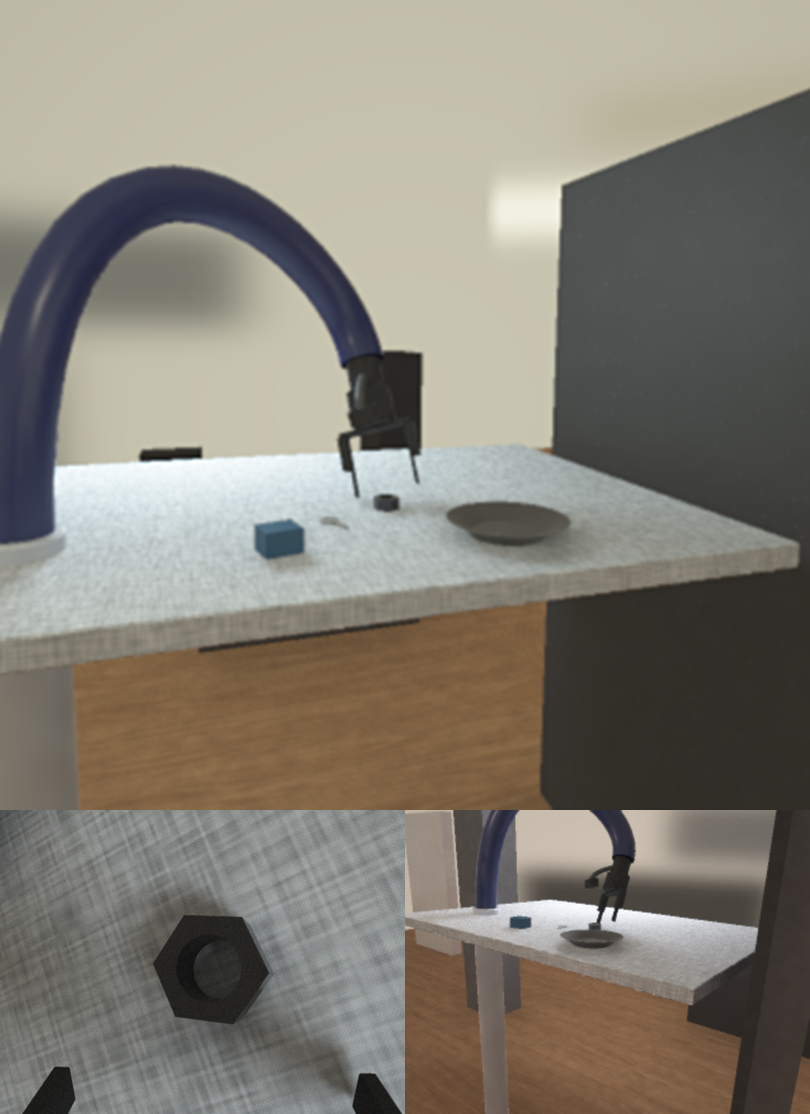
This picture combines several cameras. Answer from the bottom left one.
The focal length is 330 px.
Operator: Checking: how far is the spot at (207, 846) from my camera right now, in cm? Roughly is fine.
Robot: 12 centimetres
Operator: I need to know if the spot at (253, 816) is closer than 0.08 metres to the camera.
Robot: No
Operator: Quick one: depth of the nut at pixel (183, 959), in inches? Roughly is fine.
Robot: 4 inches
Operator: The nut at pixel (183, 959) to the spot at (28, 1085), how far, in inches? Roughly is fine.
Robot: 4 inches
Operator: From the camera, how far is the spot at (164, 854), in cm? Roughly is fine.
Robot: 12 centimetres
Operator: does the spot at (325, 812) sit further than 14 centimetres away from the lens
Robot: No
